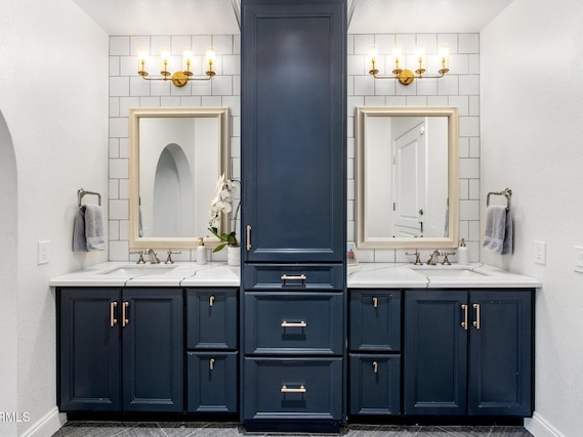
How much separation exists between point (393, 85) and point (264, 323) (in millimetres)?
2002

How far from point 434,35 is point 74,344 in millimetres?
3294

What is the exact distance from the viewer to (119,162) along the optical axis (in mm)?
2991

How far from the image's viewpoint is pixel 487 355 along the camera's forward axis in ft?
7.58

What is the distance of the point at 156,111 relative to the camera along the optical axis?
2962 mm

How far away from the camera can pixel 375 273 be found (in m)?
2.53

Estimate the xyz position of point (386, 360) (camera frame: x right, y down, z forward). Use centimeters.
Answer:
(56, 84, 231)

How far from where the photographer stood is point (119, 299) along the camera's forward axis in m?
2.31

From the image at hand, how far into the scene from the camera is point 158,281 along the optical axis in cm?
229

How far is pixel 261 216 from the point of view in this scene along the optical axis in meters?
2.28

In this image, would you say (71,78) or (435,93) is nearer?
(71,78)

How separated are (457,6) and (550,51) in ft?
2.40

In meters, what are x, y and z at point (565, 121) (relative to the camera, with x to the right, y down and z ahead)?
(1.43, -0.51, 2.06)

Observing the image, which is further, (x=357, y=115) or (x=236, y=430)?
(x=357, y=115)

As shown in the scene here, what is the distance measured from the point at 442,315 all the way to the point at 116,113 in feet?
8.97

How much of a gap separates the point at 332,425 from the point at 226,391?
0.66 metres

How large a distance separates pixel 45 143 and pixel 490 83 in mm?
2972

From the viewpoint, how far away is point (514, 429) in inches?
92.7

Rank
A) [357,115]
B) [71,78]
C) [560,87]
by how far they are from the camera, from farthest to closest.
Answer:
[357,115], [71,78], [560,87]

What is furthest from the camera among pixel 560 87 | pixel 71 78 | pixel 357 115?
pixel 357 115

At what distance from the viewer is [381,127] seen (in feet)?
9.66

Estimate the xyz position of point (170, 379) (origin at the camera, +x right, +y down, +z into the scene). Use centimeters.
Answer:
(-73, 97, 231)
